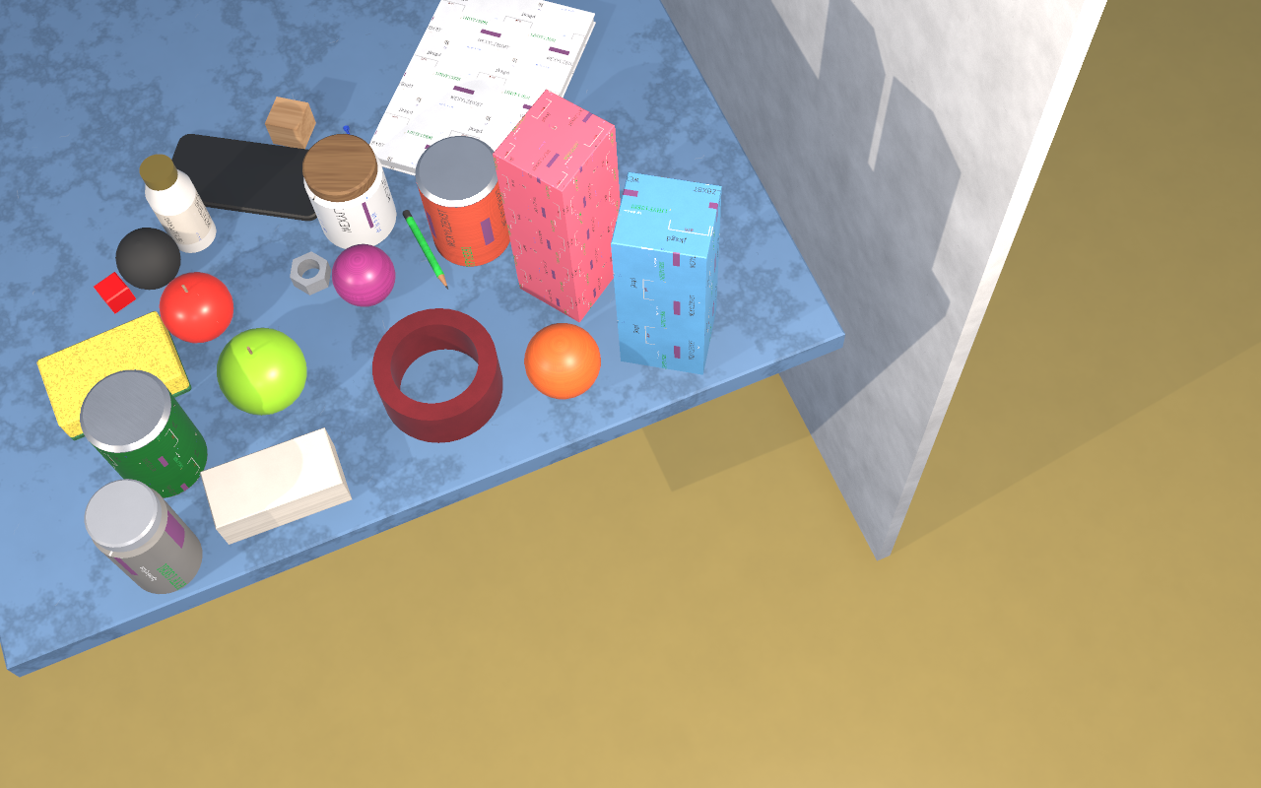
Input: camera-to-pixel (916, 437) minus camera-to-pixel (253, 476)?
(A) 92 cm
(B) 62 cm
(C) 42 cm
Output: (C) 42 cm
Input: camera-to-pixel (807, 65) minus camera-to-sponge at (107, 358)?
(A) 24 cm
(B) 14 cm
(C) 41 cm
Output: (A) 24 cm
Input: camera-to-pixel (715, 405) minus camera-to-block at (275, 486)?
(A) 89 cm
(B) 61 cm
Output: (A) 89 cm
